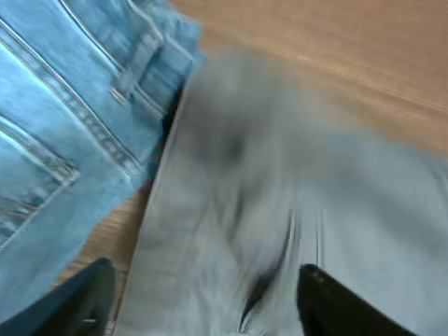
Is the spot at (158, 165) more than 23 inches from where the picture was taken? No.
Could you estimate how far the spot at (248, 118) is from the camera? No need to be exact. 0.28 metres.
